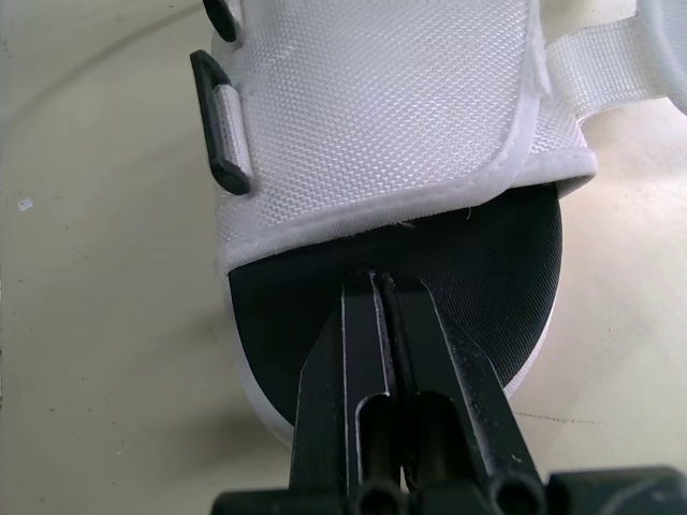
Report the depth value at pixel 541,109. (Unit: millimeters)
99 mm

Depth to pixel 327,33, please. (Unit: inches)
4.1 in

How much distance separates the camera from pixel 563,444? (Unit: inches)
4.1 in

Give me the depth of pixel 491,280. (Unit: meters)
0.101 m

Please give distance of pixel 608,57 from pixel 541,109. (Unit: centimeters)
2.5 cm

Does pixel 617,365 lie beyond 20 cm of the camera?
no

